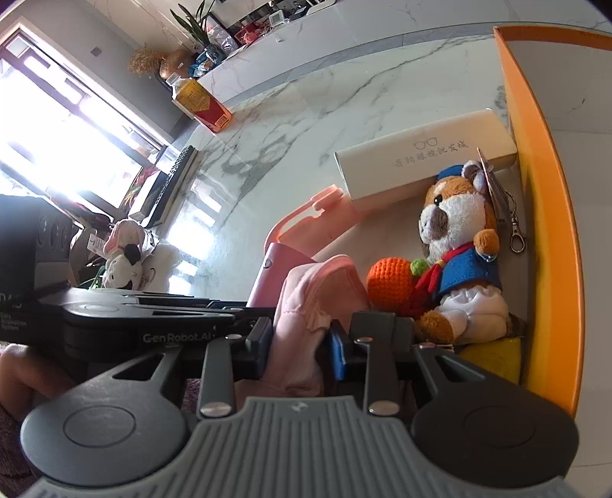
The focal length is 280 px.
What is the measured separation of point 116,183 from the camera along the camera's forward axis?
228.2cm

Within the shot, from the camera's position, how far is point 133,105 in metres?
2.023

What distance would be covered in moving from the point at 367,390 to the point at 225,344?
4.8cm

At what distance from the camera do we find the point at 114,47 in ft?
5.427

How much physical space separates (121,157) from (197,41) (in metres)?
1.361

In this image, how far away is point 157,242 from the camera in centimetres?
52.7

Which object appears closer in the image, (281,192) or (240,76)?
(281,192)

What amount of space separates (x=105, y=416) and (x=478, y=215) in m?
0.188

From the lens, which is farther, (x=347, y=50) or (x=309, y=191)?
(x=347, y=50)

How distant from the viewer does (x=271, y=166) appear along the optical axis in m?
0.402

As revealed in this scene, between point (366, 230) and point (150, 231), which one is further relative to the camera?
point (150, 231)

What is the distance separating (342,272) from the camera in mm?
138

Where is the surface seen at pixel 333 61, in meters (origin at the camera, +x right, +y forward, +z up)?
(0.187, 1.382, 1.148)

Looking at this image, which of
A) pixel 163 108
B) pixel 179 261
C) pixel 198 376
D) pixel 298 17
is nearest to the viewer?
pixel 198 376

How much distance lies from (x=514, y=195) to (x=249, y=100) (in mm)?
607

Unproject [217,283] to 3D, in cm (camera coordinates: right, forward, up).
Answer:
(-10.7, 35.3, -3.2)

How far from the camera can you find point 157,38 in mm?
1693

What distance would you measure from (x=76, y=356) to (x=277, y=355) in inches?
3.40

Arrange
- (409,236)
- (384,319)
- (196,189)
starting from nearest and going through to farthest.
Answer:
1. (384,319)
2. (409,236)
3. (196,189)

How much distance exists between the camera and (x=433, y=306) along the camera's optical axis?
0.554 ft

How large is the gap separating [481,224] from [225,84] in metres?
2.307

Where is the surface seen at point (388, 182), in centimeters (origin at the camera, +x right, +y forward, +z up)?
(6.7, 20.8, 5.8)

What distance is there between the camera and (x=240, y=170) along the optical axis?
0.450 m
